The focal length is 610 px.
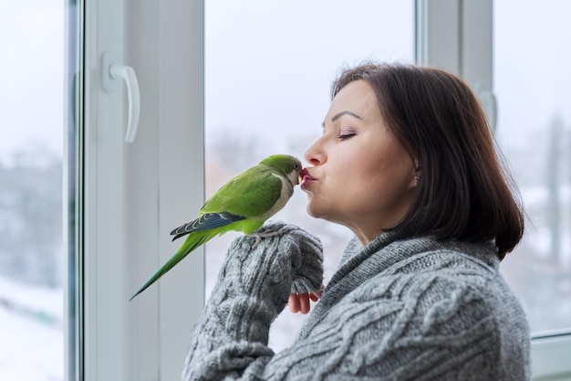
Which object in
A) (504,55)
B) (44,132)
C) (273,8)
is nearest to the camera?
(44,132)

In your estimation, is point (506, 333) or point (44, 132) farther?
point (44, 132)

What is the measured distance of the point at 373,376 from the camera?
628 millimetres

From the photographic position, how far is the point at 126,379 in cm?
108

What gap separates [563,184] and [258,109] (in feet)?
2.88

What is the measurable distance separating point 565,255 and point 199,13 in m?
1.15

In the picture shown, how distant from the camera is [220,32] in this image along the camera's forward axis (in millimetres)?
1159

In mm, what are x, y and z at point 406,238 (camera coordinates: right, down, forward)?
(165, 66, 828)

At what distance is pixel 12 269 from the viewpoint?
1.00 meters

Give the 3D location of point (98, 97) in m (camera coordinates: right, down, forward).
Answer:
(-0.32, -0.16, 1.05)

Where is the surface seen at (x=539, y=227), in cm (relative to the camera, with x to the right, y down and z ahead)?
(66, 9, 157)

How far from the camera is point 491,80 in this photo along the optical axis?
56.7 inches

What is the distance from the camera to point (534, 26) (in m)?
1.51

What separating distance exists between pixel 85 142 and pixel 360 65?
1.59 feet

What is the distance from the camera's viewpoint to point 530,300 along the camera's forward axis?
1547mm

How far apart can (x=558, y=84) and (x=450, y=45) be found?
0.37 metres

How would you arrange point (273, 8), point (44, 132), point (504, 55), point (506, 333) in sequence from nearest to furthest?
1. point (506, 333)
2. point (44, 132)
3. point (273, 8)
4. point (504, 55)

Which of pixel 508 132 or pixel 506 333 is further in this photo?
pixel 508 132

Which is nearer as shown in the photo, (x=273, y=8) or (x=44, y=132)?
(x=44, y=132)

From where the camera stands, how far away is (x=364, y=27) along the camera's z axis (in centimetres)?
132

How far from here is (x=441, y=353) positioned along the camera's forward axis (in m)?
0.63

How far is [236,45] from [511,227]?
0.62m

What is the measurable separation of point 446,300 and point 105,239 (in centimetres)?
64
